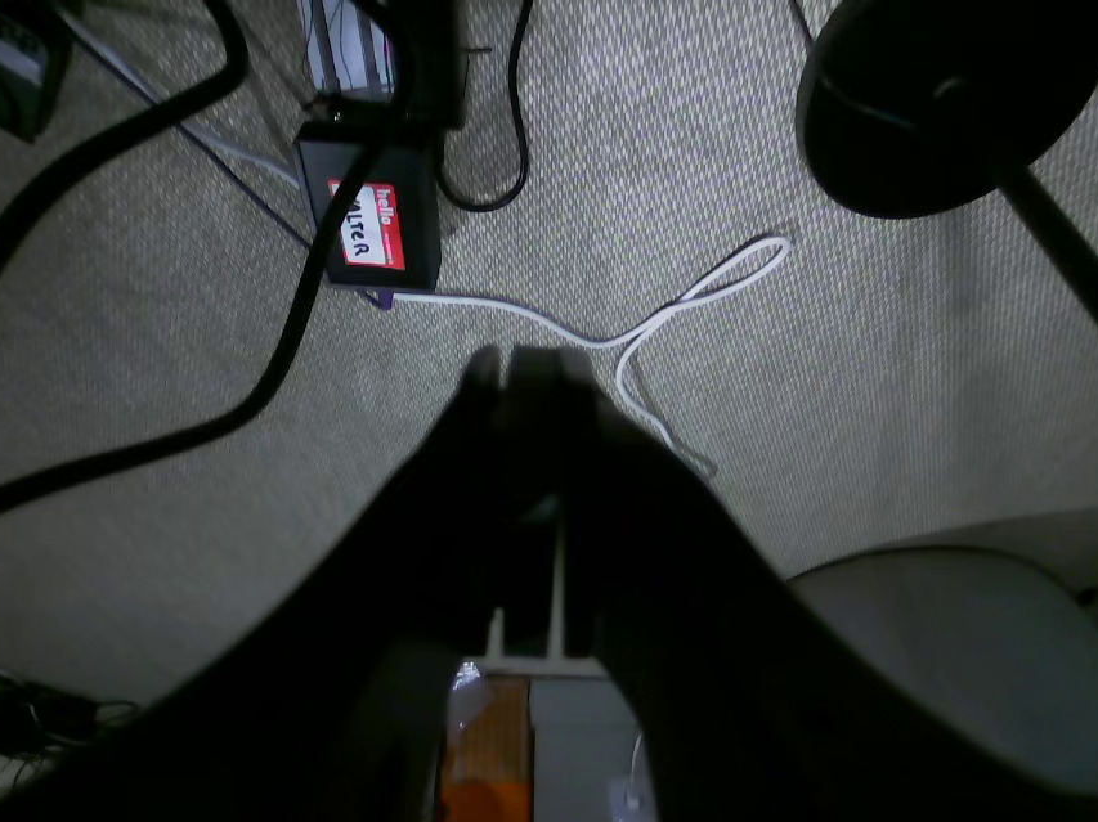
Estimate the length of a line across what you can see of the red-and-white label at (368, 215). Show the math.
Physical span ~ 6.6 cm
Edge pixels: (365, 185), (375, 266)
Span in the image = sqrt((375 - 365)**2 + (266 - 185)**2) = 82 px
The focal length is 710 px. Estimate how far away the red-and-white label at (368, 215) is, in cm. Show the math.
Distance = focal length * physical span / span in the image = 710 * 6.6 / 82 = 57.1 cm
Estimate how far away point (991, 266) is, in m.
0.691
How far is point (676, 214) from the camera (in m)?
0.644
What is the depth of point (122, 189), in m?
0.628
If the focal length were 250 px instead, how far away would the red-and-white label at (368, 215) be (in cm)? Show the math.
Distance = focal length * physical span / span in the image = 250 * 6.6 / 82 = 20.1 cm
